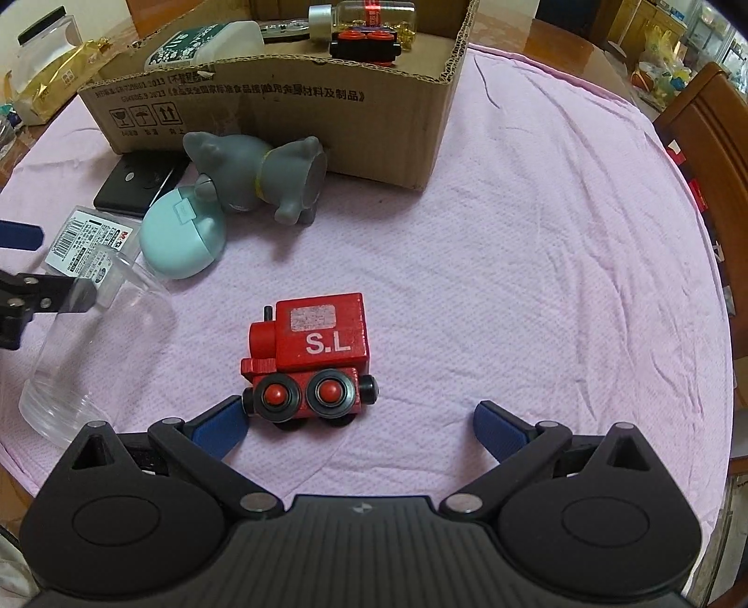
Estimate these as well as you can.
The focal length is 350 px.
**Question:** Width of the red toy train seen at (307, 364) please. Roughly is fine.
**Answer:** about 2 inches

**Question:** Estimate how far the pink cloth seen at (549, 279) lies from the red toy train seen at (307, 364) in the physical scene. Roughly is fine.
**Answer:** about 5 inches

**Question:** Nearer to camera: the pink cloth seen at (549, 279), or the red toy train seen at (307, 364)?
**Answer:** the red toy train

